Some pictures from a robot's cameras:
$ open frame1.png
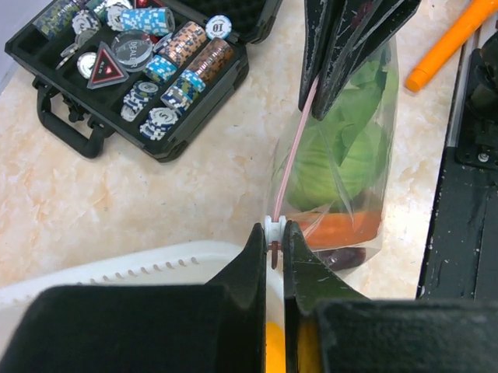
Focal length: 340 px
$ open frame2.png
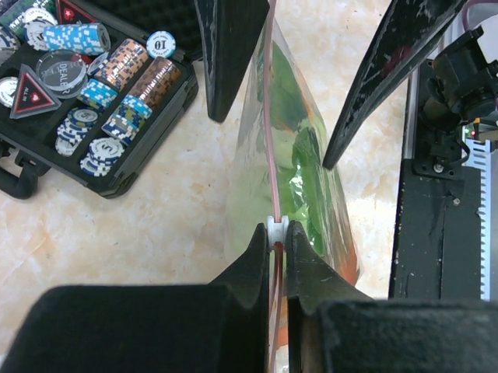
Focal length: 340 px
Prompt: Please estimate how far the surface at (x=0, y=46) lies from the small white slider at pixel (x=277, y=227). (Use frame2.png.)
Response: Estimated: 52.3 centimeters.

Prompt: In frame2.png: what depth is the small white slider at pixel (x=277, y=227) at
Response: It's 13.7 centimeters away.

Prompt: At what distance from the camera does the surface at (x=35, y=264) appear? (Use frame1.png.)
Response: Looks like 48.8 centimeters.

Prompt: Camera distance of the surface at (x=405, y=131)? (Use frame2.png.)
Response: About 48.6 centimeters.

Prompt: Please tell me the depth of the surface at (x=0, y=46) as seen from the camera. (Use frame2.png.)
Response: I'd estimate 47.7 centimeters.

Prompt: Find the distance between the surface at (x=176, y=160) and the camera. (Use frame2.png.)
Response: Its depth is about 48.3 centimeters.

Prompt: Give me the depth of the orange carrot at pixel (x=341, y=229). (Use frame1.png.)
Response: Approximately 23.7 centimeters.

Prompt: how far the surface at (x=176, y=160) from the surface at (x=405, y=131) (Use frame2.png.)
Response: ~33.9 centimeters

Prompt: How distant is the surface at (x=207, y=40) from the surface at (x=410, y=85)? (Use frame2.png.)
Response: I'd say 47.2 centimeters.

